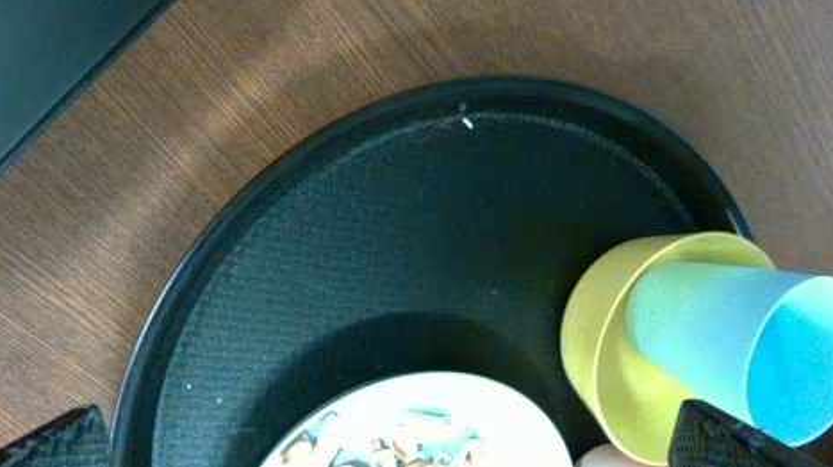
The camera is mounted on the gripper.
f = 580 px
Work out how far left or right the yellow bowl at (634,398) is from the claw. Give it in mm. Count right as positive.
Answer:
126
How far away along the pointing direction is the yellow bowl from the gripper fingertips in mm?
Answer:
164
